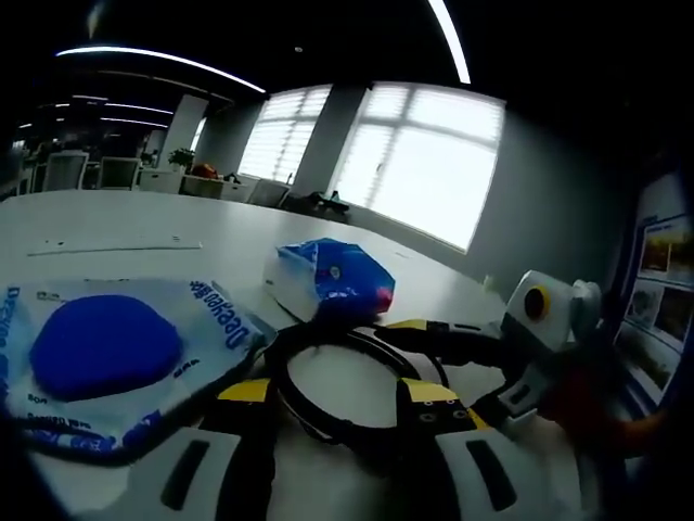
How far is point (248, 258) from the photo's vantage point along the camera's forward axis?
33.0 cm

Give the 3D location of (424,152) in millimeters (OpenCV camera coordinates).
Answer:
(851, -1293, 2083)

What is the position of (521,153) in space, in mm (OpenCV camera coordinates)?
(1699, -1162, 1478)

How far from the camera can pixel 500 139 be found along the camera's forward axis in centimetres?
158.4

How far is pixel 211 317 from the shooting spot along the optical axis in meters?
0.135

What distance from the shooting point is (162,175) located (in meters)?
1.993

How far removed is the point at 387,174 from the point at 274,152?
2.238 m

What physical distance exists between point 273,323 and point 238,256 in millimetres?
168

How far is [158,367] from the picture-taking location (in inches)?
3.38

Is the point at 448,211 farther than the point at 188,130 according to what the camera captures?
No

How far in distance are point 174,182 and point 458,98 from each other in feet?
11.889

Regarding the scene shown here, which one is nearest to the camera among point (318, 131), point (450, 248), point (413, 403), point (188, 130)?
point (413, 403)

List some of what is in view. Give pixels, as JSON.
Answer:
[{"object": "pale white tabletop", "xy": [142, 232]}]

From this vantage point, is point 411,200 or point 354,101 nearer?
point 411,200

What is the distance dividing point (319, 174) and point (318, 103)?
140.7cm

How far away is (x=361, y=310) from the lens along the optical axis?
254 millimetres

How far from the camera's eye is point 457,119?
1.826 metres

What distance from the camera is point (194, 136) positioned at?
388.1cm
